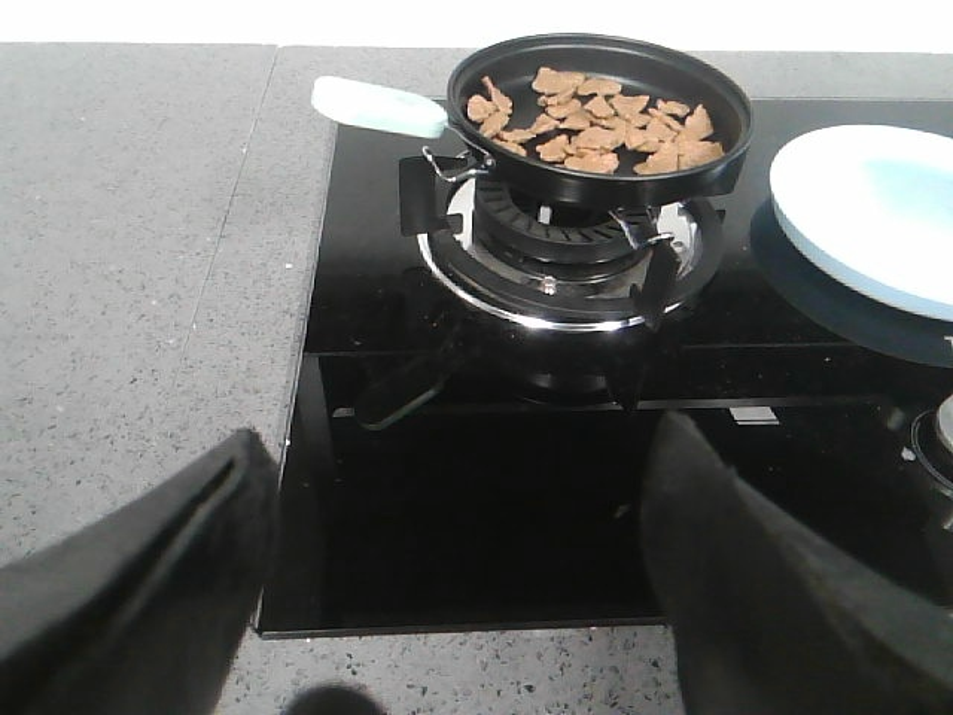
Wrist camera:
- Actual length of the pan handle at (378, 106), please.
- Around 6.2 cm, longest side.
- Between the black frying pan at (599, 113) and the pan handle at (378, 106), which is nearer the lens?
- I'd say the pan handle.
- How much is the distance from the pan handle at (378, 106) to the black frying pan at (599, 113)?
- They're about 14.1 cm apart.
